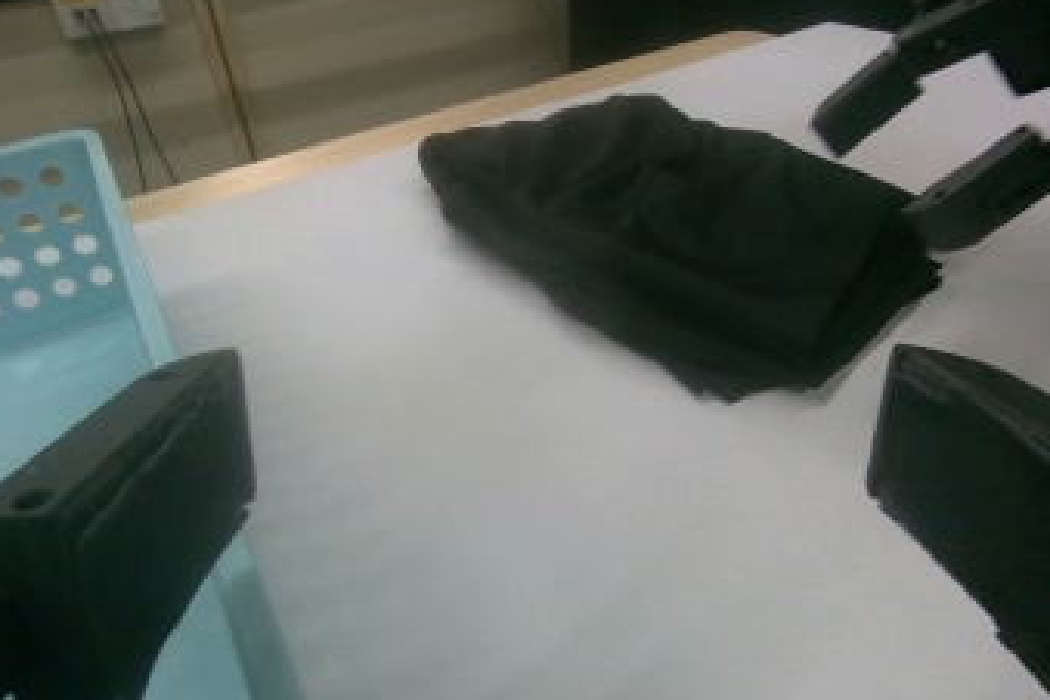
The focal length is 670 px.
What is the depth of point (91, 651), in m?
0.060
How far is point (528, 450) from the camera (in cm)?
23.1
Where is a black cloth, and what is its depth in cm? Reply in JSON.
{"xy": [723, 246], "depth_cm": 28.1}
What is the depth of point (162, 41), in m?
1.275
